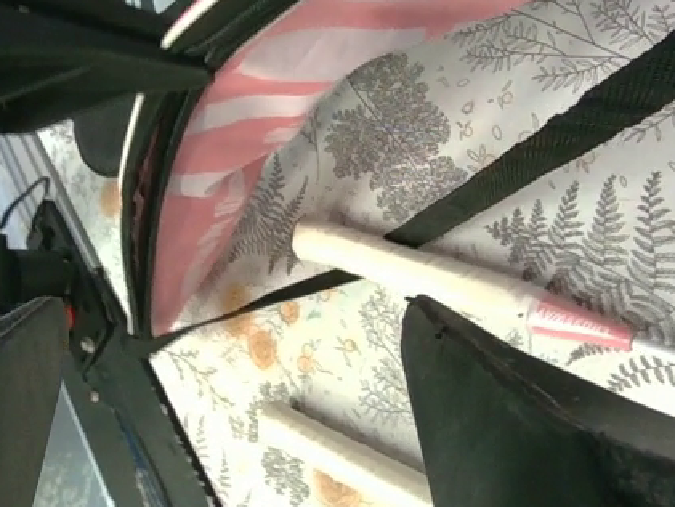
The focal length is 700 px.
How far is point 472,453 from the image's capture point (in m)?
0.111

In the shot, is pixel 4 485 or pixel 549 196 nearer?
pixel 4 485

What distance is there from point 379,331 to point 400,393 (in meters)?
0.040

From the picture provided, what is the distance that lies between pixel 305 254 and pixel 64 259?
335 millimetres

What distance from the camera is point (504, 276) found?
39.4 centimetres

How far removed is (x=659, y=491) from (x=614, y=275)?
312mm

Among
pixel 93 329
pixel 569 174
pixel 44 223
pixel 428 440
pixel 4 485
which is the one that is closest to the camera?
pixel 4 485

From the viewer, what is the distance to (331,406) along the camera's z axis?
468mm

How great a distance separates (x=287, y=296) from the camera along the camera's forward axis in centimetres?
49.8

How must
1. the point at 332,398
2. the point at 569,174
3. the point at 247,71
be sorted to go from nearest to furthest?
1. the point at 247,71
2. the point at 569,174
3. the point at 332,398

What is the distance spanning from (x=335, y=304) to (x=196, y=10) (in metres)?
0.293

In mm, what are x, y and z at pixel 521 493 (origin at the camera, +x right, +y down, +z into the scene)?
(23, 30, 92)

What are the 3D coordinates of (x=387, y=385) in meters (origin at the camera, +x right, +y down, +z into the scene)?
(0.028, 0.081, 0.440)

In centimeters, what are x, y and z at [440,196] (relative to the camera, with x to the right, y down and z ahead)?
(5.9, -3.4, 42.1)

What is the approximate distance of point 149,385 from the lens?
0.599 metres

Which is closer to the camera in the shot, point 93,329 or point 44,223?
point 93,329

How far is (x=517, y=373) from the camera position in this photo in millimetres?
102

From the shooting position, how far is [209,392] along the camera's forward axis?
1.799 feet

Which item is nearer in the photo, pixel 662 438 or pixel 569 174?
pixel 662 438

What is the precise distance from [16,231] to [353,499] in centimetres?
55.1

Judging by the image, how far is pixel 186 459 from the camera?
0.562 meters

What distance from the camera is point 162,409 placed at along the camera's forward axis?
1.923 ft

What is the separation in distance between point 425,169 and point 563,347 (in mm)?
128
